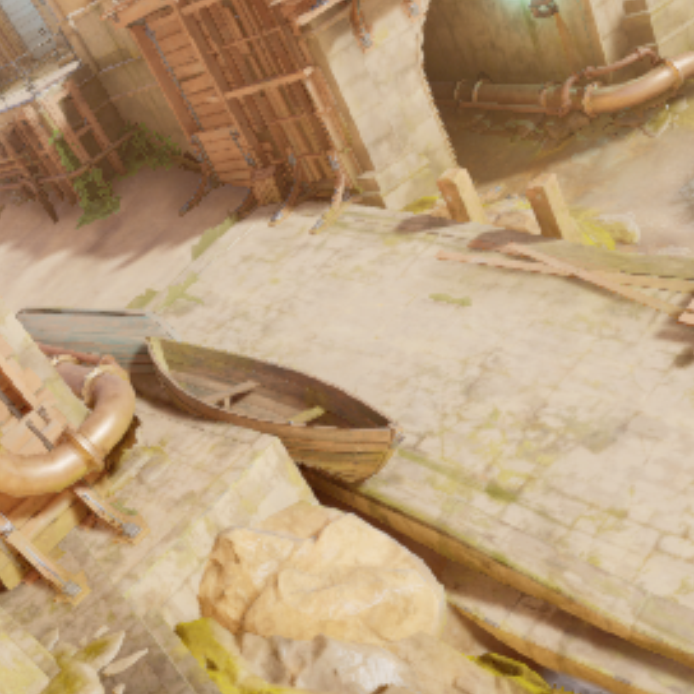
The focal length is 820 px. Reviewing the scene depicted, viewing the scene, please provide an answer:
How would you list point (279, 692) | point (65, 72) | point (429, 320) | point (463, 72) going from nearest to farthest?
point (279, 692) → point (429, 320) → point (65, 72) → point (463, 72)

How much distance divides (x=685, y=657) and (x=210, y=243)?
1264 centimetres

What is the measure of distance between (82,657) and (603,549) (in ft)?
19.7

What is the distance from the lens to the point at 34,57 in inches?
1263

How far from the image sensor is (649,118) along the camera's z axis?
19.2 meters

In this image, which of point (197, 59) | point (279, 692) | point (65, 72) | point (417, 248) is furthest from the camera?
point (65, 72)

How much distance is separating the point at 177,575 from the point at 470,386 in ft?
16.8

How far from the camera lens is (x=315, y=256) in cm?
1628

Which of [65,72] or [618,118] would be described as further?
[65,72]

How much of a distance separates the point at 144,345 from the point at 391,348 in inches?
170

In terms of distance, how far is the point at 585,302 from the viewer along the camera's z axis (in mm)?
13040

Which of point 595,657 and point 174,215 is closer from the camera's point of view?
point 595,657

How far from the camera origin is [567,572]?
9434 mm

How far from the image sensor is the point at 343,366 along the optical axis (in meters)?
13.5

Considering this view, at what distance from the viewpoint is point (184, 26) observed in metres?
17.2

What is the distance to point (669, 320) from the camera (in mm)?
12207

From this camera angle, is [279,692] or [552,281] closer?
[279,692]

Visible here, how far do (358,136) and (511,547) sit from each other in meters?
9.73

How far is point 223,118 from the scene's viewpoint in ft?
62.2

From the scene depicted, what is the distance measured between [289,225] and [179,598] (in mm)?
9676

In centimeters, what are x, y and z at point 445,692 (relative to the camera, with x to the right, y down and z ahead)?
(105, 384, 896)

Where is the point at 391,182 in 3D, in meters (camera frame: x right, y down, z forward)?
(0.80, -3.28, 17.09)

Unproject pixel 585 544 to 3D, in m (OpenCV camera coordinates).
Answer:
(2.70, 2.32, 9.70)
